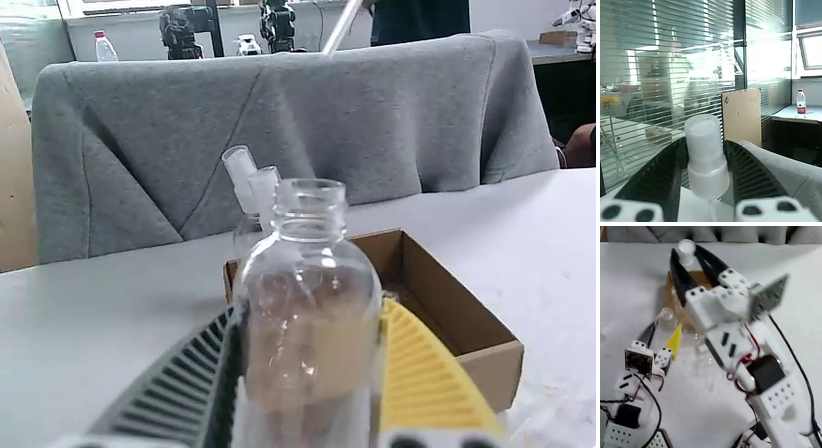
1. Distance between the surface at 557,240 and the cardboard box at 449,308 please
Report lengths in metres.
0.192 m.
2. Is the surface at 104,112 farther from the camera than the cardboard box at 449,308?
Yep.
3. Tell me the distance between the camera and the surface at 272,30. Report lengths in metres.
0.863 m.
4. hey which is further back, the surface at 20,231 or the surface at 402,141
The surface at 20,231.
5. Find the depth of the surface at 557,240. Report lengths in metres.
0.416 m.
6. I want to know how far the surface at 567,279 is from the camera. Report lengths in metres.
0.364 m.
